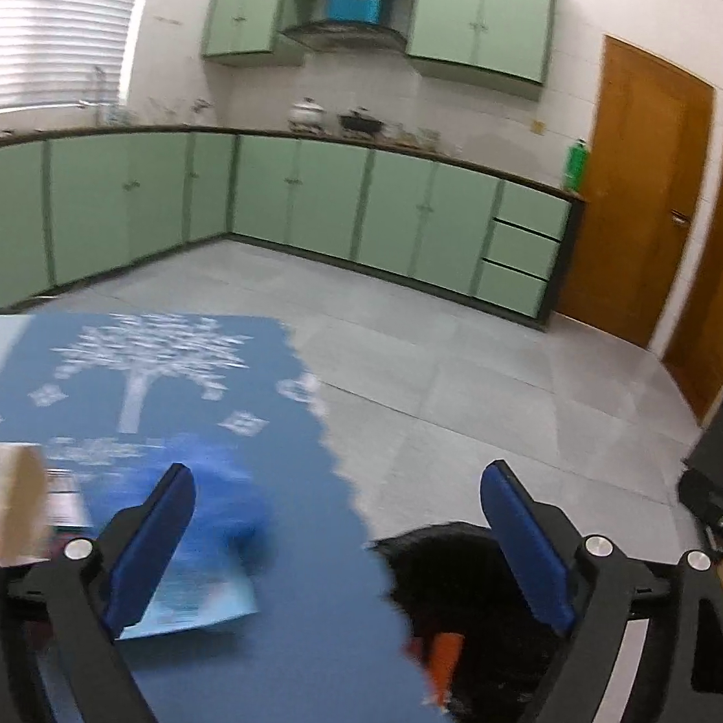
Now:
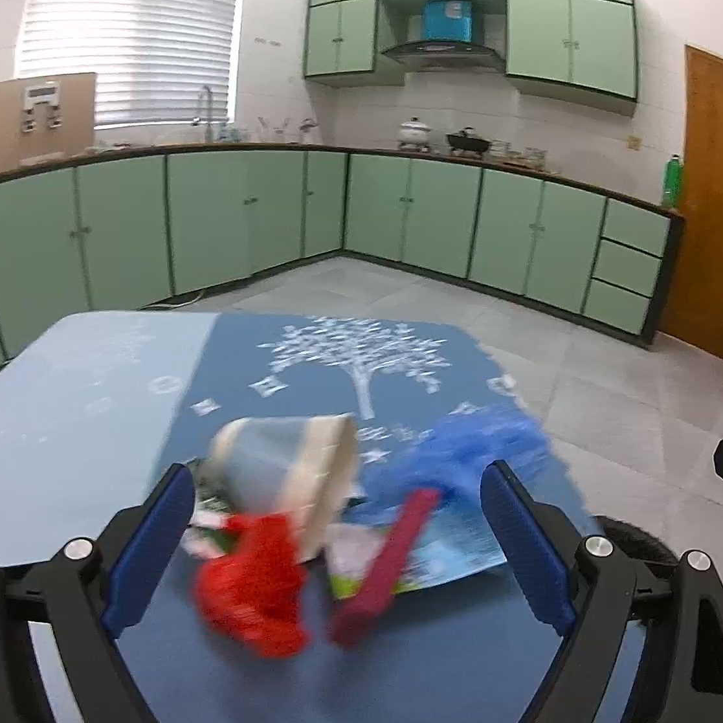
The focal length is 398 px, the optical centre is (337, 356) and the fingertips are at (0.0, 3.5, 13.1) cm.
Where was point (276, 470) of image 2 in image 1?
out of view
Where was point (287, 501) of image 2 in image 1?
out of view
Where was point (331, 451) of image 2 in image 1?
[8, 483]
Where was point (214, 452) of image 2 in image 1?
out of view
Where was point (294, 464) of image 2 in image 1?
out of view
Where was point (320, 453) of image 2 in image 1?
out of view
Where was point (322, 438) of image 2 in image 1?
[3, 467]
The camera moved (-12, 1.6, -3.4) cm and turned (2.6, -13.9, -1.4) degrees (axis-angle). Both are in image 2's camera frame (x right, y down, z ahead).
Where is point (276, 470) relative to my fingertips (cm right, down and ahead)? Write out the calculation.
Match in image 1: out of view, so can't triangulate
Estimated depth ≈ 20.4 cm
Right of the camera ≈ -3.3 cm
Down from the camera ≈ 6.1 cm
From the fingertips = (right, down, depth) − fingertips = (-3.3, 6.1, 20.4) − (0.0, 3.5, 13.1) = (-3.3, 2.6, 7.3) cm
If I closed now, would that point be between the fingertips? no
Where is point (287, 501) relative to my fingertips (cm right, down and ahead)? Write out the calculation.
Match in image 1: out of view, so can't triangulate
Estimated depth ≈ 19.3 cm
Right of the camera ≈ -2.6 cm
Down from the camera ≈ 7.5 cm
From the fingertips = (right, down, depth) − fingertips = (-2.6, 7.5, 19.3) − (0.0, 3.5, 13.1) = (-2.6, 4.0, 6.2) cm
If I closed now, would that point be between the fingertips? no
